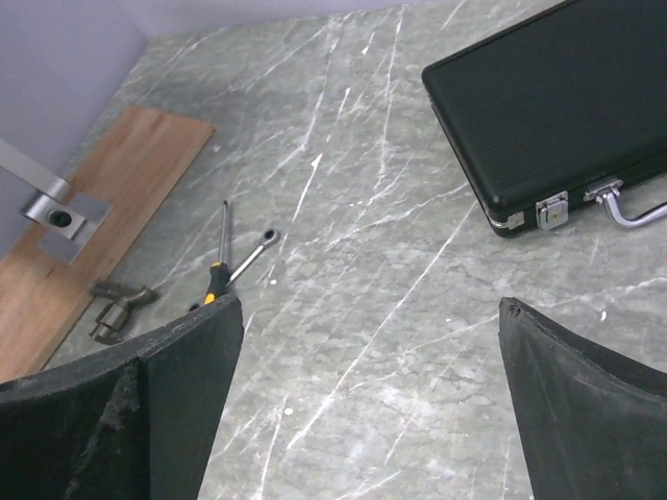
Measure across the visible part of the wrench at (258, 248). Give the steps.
Physical size ≈ 7.7 cm
Edges: (229, 278), (277, 230)
Size in the image = √((277 - 229)² + (278 - 230)²) = 68 px
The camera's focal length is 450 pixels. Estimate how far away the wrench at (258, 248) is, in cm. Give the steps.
Distance from the camera = focal length × physical size / size in the image = 450 × 7.7 / 68 = 51.0 cm
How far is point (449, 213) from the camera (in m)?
0.47
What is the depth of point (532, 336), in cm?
11.3
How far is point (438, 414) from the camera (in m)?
0.38
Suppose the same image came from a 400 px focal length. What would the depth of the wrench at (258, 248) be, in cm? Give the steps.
Distance from the camera = focal length × physical size / size in the image = 400 × 7.7 / 68 = 45.3 cm
